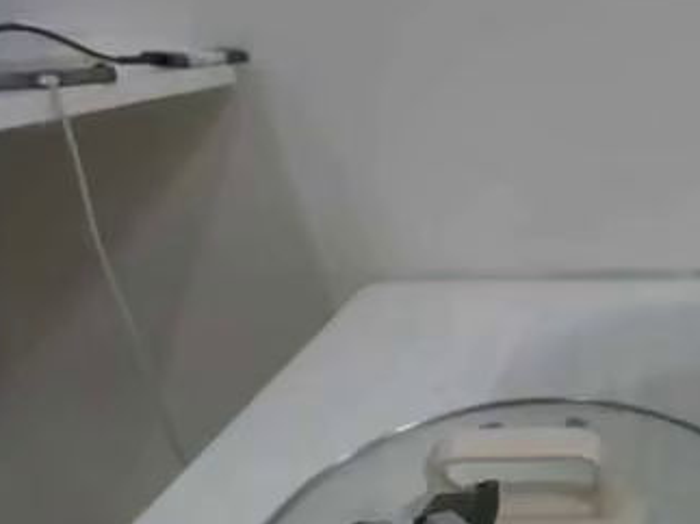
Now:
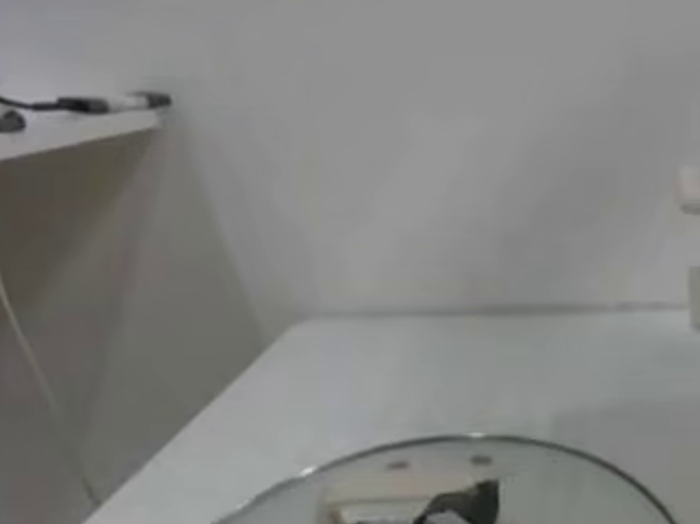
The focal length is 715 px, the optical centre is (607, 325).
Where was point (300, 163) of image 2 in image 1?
[375, 120]
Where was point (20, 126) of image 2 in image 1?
[112, 78]
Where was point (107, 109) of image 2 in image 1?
[188, 64]
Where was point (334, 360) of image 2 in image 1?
[411, 320]
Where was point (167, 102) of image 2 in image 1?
[245, 58]
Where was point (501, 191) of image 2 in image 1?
[578, 151]
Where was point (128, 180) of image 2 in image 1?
[205, 137]
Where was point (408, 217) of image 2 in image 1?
[482, 177]
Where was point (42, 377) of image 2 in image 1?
[121, 334]
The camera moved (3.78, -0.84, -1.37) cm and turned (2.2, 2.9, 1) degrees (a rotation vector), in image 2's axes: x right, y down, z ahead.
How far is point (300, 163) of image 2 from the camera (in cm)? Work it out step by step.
Match in image 1: (375, 120)
Lens distortion: small
Corrected for the turn = (375, 120) rotated by (-2.2, -2.9, -1) degrees = (334, 150)
Parallax in x = 334 - 300 = 34 px
Pixels from centre = 334 - 607 = -273 px
Depth = (focal length × move right - pixels from centre × move ahead) / parallax = (715 × 3.78 - (-273) × (-1.37)) / 34 = (2702.7 - 374.01) / 34 = 2328.69 / 34 = 68.5 cm
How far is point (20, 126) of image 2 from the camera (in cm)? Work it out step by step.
Match in image 1: (112, 78)
Lens distortion: too large to triangulate
Depth by eye ≈ 50.1 cm
